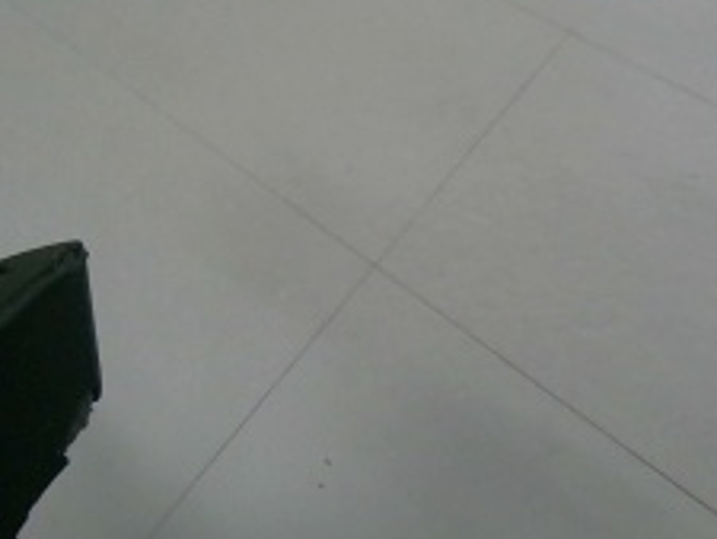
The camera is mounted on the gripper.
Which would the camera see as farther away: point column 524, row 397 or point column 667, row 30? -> Point column 667, row 30.
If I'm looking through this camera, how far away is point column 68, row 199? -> Approximately 20.9 cm.
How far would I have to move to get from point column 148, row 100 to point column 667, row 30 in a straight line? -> Approximately 15.9 cm.
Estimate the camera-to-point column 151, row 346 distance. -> Approximately 18.9 cm.
